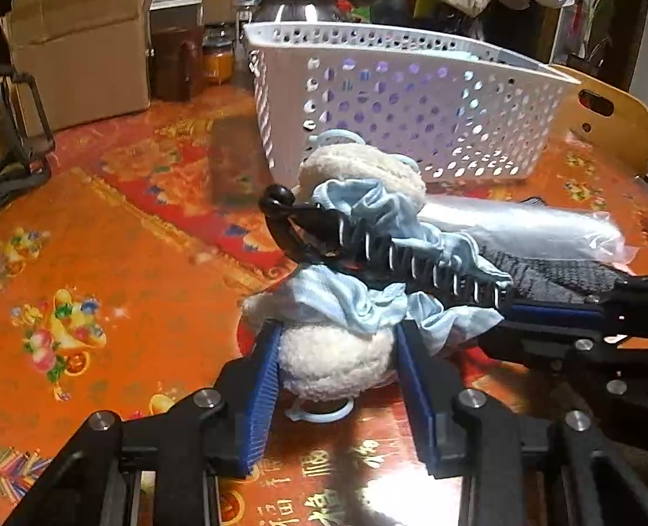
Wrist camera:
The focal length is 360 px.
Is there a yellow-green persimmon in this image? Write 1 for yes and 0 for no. 0
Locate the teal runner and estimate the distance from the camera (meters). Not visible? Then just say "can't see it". can't see it
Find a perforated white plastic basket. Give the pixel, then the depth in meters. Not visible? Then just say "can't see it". (407, 99), 0.227 metres
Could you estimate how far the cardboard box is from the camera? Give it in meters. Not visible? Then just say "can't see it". 0.332
